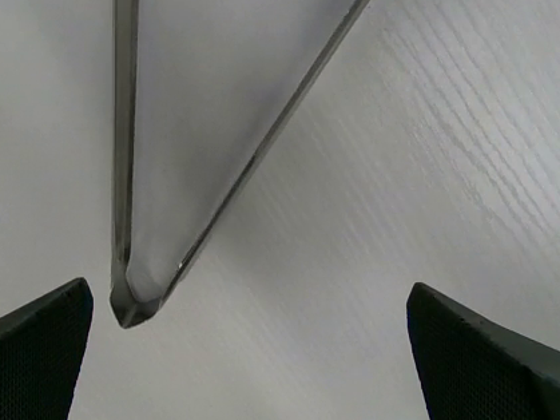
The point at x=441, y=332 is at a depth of 12.5 centimeters.
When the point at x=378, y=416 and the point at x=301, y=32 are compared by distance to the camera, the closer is the point at x=301, y=32.
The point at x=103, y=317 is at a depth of 24.5 centimeters.
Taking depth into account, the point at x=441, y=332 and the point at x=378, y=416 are 14.0 centimeters apart.
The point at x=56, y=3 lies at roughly 21.3 centimeters from the camera.
